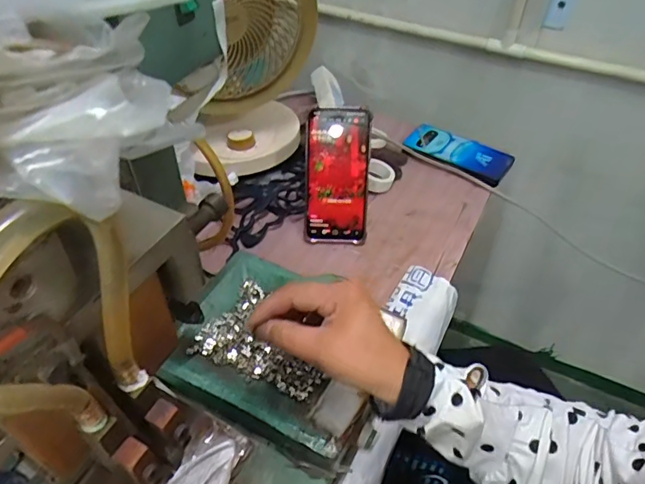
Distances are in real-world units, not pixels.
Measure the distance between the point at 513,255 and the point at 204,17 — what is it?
0.969 meters

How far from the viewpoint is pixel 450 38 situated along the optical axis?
2.950 ft

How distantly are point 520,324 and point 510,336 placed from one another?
7.6cm

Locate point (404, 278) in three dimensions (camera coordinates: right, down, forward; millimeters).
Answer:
(99, 44, 593)

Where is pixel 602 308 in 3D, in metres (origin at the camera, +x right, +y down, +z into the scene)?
(0.633, 0.151, 1.108)

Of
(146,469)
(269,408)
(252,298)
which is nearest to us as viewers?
(146,469)

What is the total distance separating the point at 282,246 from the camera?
63.1 cm

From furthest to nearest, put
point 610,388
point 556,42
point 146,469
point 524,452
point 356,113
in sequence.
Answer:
point 610,388 > point 556,42 > point 356,113 > point 524,452 > point 146,469

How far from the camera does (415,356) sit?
0.342 m

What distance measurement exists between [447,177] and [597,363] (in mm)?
844

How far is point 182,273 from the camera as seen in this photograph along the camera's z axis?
21.0 centimetres

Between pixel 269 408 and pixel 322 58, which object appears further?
pixel 322 58

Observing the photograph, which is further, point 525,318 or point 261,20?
point 525,318

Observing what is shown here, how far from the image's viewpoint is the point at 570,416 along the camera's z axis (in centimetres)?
34.5

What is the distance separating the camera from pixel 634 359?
3.856ft

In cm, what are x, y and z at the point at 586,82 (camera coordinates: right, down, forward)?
(47.4, -28.6, 87.6)

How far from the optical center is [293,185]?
2.317 ft

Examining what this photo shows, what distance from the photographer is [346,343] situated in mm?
327

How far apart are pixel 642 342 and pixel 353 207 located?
90.9cm

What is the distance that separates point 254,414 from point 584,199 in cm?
80.8

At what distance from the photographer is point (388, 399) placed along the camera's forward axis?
0.333 m

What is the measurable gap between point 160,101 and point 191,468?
0.204 meters
